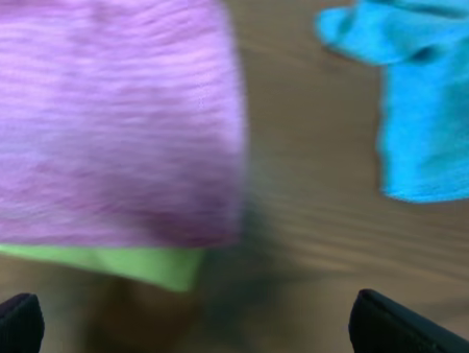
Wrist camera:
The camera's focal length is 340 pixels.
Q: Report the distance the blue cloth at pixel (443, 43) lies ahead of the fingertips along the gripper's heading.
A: about 255 mm
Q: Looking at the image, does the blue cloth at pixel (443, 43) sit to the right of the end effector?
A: yes
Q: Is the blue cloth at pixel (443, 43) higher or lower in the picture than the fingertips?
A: higher
